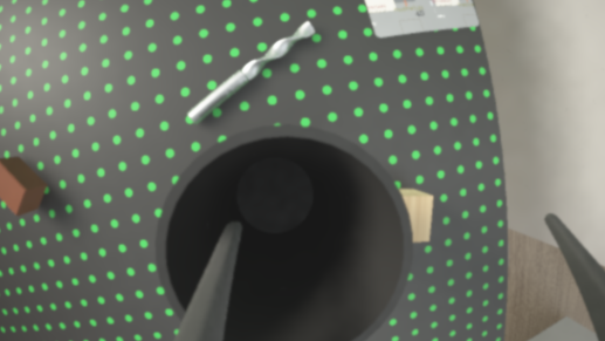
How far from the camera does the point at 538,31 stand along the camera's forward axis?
44.5 centimetres

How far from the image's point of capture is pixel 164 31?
178mm

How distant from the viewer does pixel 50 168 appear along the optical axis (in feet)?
0.577

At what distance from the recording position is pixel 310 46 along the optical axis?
0.189 m

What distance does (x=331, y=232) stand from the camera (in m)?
0.151

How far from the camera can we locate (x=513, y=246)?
0.964m

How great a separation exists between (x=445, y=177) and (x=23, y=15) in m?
0.333

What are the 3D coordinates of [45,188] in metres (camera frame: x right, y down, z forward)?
(-0.176, 0.009, 0.174)

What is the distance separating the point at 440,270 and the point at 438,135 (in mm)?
97

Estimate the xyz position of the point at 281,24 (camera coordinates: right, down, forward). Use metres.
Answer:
(-0.014, -0.089, 0.186)

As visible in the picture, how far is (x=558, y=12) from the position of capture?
15.12 inches

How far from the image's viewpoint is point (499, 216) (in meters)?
0.216

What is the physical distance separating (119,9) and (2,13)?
0.119m
